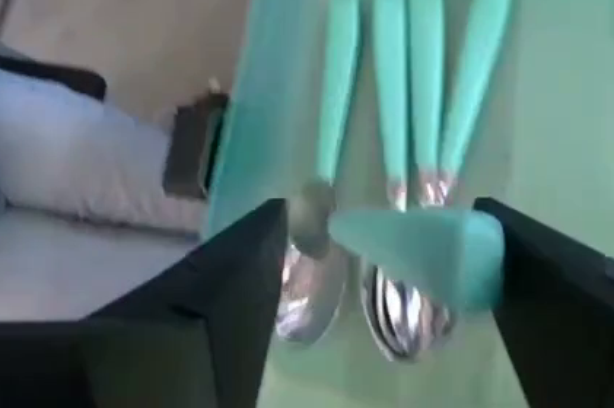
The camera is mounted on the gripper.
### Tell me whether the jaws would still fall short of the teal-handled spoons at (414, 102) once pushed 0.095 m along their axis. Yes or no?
Yes.

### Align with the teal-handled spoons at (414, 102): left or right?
right

